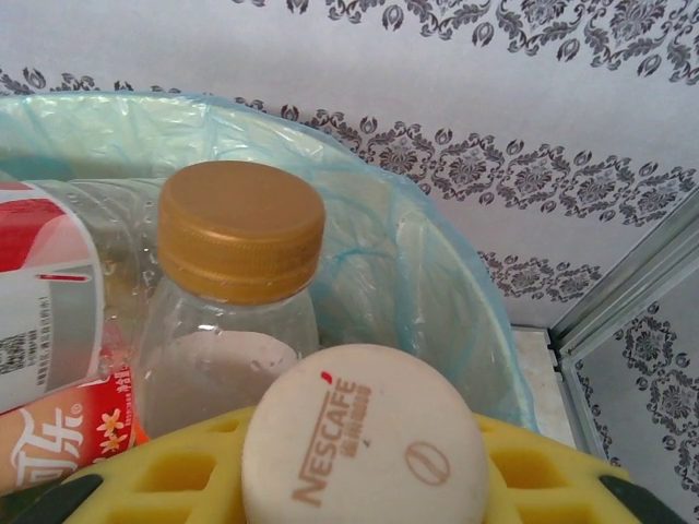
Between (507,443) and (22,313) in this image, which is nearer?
(507,443)

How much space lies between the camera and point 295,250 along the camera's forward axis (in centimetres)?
9.7

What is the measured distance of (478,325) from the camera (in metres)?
0.150

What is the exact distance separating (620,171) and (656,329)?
0.601 feet

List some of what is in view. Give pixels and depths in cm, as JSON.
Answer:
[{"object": "red-and-white labelled bottle", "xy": [44, 317], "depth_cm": 10.9}, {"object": "held bottle", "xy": [366, 437], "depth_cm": 6.2}]

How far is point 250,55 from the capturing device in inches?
11.26

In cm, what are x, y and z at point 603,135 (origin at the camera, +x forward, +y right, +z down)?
(33.2, 19.8, -10.2)

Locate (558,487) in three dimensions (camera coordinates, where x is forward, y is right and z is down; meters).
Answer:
(0.062, 0.030, 0.032)

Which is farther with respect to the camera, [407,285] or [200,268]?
[407,285]

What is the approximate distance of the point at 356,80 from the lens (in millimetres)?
299

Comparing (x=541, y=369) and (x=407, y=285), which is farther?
(x=541, y=369)

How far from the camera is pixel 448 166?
0.357 metres

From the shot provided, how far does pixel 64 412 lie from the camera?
0.145m

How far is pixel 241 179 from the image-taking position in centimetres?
10.9

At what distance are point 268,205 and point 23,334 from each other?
70 mm

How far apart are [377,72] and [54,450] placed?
27.5cm

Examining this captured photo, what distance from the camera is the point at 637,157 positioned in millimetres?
347
